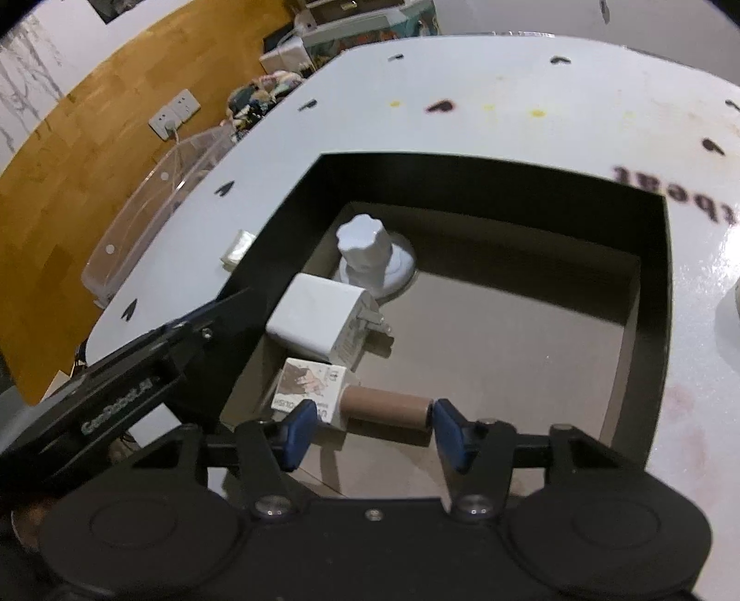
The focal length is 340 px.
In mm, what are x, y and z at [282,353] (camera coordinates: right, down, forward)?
(-61, 21, 215)

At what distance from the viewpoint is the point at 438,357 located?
0.186 metres

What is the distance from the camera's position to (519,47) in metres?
0.344

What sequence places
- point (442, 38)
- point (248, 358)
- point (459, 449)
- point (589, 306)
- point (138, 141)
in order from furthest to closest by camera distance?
point (138, 141) → point (442, 38) → point (248, 358) → point (589, 306) → point (459, 449)

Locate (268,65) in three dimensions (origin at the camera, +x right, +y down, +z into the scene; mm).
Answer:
(-385, -905, 927)

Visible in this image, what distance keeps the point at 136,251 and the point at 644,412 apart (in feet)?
1.942

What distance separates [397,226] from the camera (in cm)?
22.8

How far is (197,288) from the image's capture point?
0.291m

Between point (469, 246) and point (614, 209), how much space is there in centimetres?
9.7

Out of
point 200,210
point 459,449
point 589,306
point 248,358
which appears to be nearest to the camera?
point 459,449

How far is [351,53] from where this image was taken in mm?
513

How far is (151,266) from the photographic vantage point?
1.168 ft

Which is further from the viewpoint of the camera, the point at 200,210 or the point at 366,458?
the point at 200,210

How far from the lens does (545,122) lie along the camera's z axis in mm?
251

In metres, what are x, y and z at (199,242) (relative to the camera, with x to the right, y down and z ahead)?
(-0.195, -0.086, 0.333)

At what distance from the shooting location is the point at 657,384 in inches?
3.28

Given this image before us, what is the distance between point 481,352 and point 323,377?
8.4 centimetres

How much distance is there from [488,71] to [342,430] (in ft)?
1.395

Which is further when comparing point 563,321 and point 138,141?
point 138,141

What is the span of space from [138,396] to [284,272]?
11.8cm

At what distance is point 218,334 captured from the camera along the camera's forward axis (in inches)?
6.47

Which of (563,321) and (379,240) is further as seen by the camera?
(379,240)

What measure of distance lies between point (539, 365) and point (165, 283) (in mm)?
353
